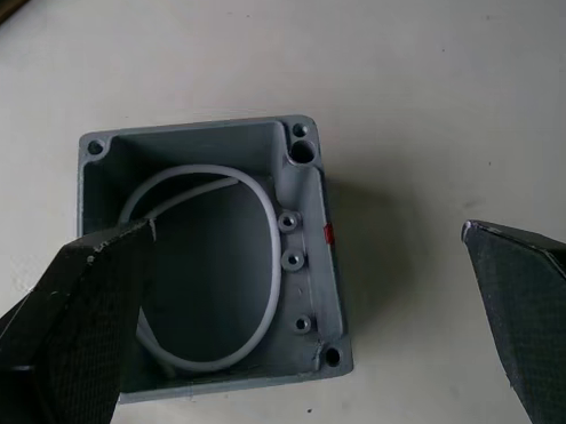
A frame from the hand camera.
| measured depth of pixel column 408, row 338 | 16.4 cm. |
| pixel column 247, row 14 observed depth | 19.9 cm. |
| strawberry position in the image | Not in the image. |
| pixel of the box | column 209, row 256 |
